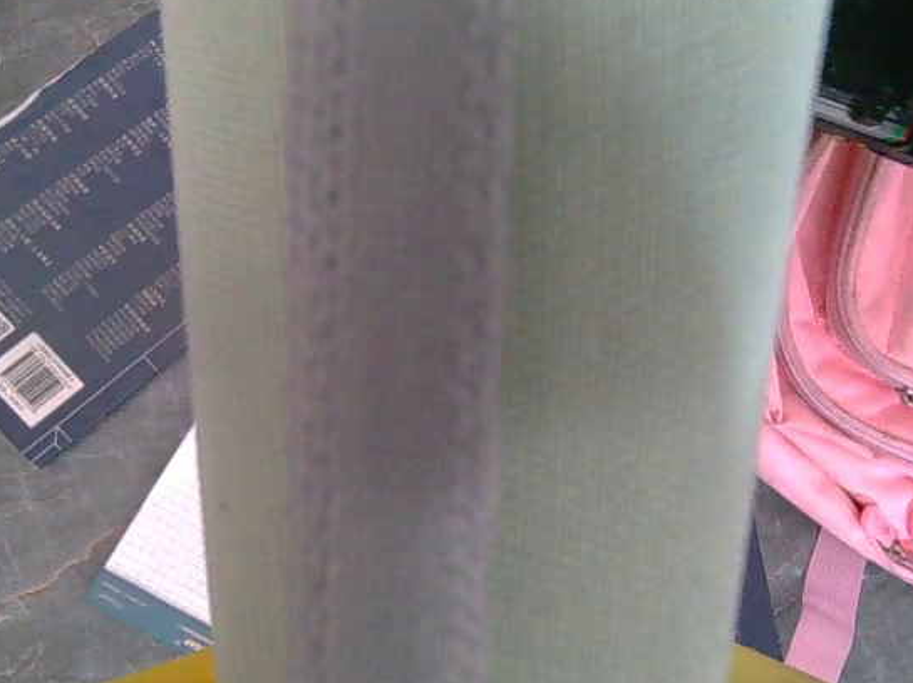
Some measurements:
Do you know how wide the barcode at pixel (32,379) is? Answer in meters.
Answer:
roughly 0.029 m
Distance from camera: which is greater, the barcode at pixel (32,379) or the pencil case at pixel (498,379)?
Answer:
the barcode
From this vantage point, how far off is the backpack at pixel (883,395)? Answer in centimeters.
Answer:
roughly 31.5 cm
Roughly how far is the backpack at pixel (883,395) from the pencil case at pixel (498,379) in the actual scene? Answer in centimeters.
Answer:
roughly 34.0 cm
